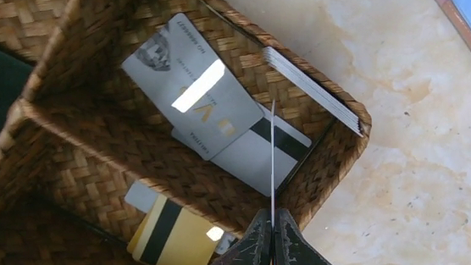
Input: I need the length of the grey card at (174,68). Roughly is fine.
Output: roughly 3 in
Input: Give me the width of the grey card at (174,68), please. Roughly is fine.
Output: roughly 2 in
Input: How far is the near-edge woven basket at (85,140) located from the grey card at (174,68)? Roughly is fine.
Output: roughly 3 in
